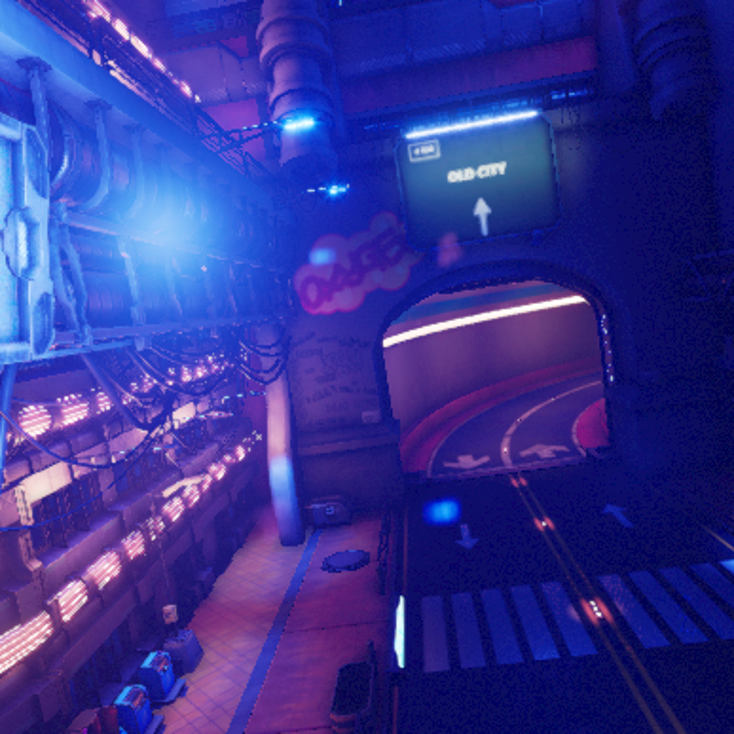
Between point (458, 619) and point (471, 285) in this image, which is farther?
point (471, 285)

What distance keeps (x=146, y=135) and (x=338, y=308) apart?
18.3 m

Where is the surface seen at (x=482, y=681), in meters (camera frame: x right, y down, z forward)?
(3.25, 8.77, 16.88)

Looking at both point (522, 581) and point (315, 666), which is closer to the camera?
point (315, 666)

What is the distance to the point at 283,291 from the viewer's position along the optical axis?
1208 inches

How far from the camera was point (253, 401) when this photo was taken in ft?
113

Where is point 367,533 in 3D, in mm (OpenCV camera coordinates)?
(40, 7946, 28921)

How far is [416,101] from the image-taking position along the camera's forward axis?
32.1 meters

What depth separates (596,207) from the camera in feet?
98.5

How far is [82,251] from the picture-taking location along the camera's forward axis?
13.3 metres

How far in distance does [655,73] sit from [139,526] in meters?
27.6

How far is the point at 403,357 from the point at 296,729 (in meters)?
33.1

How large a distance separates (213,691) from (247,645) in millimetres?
2379

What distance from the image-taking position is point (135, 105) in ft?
41.9

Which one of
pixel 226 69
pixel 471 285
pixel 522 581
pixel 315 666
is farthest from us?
pixel 471 285

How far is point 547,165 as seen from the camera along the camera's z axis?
29.4 m

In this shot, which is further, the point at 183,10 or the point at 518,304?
the point at 518,304

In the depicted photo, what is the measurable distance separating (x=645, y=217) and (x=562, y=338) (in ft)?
127

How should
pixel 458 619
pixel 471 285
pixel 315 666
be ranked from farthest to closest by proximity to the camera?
1. pixel 471 285
2. pixel 458 619
3. pixel 315 666

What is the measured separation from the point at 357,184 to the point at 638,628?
22.9 metres

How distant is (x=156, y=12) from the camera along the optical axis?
38.1 meters

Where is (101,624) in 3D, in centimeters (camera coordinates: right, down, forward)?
(-754, 735, 1740)

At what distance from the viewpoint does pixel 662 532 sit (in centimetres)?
2441
